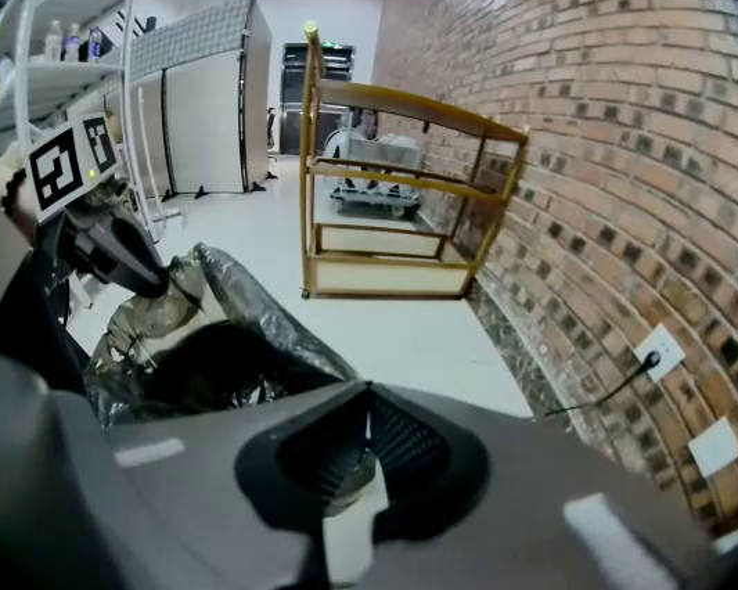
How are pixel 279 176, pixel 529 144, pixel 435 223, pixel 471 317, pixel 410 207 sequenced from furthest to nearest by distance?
pixel 279 176
pixel 410 207
pixel 435 223
pixel 471 317
pixel 529 144

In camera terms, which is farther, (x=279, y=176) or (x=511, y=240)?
(x=279, y=176)

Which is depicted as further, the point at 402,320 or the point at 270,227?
the point at 270,227

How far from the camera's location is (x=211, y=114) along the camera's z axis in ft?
3.814

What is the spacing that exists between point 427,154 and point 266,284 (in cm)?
130.8

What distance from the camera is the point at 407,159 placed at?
3.995 ft

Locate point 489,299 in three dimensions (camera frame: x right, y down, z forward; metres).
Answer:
(0.462, 0.022, 0.737)

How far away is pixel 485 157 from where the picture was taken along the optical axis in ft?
2.349

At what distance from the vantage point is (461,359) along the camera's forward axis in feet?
2.095

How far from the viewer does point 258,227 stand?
46.18 inches

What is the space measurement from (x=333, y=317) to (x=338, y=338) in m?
0.090

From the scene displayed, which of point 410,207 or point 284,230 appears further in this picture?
point 410,207

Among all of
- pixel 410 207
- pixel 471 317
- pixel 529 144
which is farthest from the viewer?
pixel 410 207

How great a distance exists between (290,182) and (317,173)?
6.995 feet

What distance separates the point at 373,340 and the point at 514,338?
1.547 ft

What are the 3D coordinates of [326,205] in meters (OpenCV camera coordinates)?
(-0.355, -0.735, 1.610)

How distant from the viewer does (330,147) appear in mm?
1153

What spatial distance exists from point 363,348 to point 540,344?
1.785 feet

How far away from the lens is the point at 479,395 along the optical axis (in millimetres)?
544

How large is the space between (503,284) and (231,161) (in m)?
2.223

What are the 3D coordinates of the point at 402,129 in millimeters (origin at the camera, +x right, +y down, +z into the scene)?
(333, -1637, 1710)

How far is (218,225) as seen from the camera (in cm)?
115.1

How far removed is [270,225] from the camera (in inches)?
47.85
